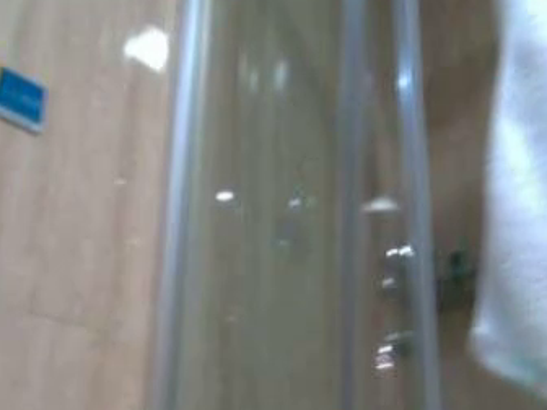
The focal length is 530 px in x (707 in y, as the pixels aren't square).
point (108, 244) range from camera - 0.857 m.
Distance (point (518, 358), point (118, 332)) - 0.607 m.
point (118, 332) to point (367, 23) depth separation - 0.120 m.
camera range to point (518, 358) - 0.433 m.
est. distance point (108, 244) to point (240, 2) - 0.476 m.
